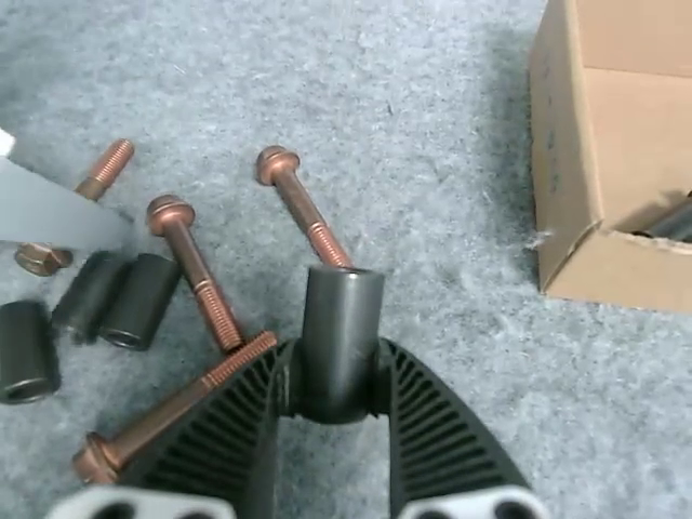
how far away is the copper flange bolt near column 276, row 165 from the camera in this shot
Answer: around 0.218 m
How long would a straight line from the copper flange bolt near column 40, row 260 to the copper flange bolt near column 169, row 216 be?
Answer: around 0.051 m
